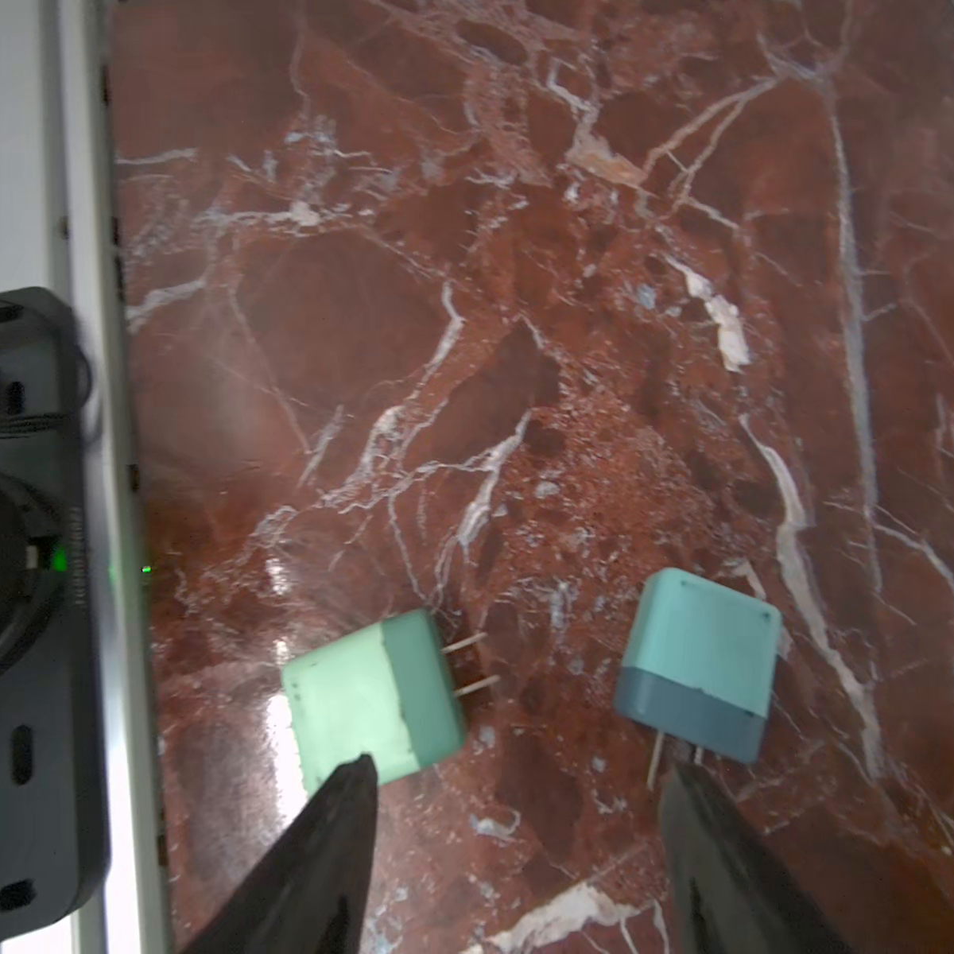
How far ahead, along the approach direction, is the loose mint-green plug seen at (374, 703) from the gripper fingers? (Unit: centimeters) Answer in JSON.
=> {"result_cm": 4.9}
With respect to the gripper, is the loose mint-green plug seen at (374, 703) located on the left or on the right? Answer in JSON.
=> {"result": "left"}
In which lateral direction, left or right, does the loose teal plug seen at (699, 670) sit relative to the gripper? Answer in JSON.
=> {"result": "right"}
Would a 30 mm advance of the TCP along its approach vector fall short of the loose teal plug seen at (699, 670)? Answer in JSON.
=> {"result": true}
